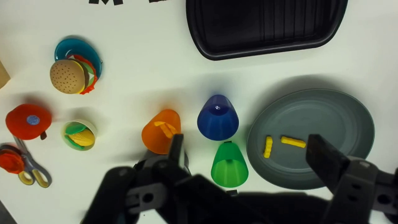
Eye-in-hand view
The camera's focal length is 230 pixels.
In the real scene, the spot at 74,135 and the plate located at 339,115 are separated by 57.1 cm, point to point.
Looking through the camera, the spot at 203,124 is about 45.4 cm away.
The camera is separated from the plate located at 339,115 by 47.8 cm.
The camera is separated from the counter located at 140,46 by 45.4 cm.
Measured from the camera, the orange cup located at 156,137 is 48.9 cm away.
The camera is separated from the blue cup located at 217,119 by 49.1 cm.
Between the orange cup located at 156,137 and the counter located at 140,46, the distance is 18.9 cm.
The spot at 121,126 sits 54.6 cm from the camera.
